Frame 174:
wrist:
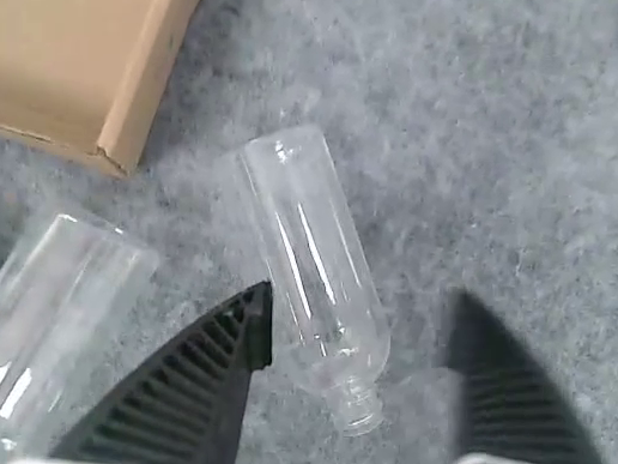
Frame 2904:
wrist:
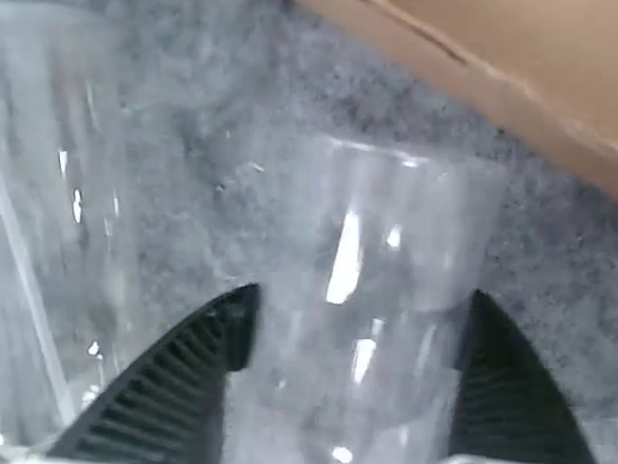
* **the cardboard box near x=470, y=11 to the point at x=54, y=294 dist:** 127 mm
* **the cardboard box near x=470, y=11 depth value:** 123 mm
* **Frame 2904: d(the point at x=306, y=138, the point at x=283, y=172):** 10 mm
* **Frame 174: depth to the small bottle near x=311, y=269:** 230 mm
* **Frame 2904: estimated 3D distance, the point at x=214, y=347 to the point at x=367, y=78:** 70 mm
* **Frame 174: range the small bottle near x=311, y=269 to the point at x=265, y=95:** 77 mm
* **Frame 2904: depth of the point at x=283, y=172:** 134 mm
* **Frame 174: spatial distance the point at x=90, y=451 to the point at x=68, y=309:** 142 mm
